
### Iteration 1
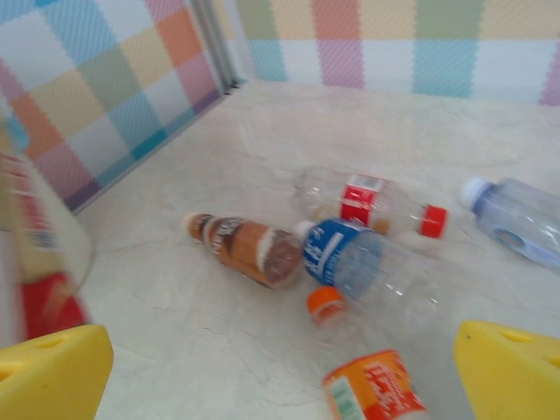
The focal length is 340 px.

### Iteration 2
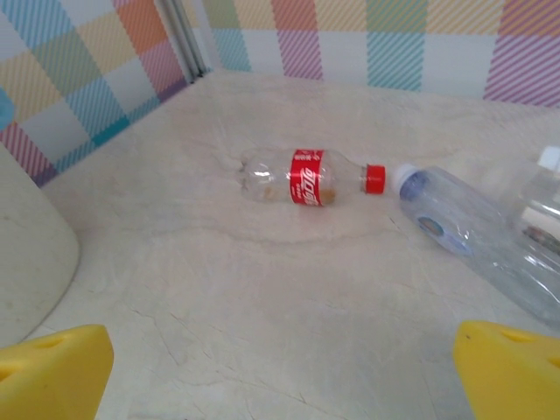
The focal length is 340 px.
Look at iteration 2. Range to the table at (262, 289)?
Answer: 32.9 cm.
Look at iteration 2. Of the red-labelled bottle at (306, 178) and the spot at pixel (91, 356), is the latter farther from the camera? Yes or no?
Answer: No.
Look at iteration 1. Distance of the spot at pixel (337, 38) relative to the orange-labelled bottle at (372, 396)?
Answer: 55.6 cm.
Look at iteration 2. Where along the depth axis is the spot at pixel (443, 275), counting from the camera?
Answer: 29.9 cm.
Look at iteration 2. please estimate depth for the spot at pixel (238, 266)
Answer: 35.6 cm.
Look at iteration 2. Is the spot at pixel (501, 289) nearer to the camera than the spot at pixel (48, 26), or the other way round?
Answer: The spot at pixel (501, 289).
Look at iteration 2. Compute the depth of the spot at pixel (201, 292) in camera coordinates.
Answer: 34.3 cm.
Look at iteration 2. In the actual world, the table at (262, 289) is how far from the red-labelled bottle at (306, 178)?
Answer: 11.9 cm.
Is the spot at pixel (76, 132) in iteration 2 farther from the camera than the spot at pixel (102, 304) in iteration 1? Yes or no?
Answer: Yes.
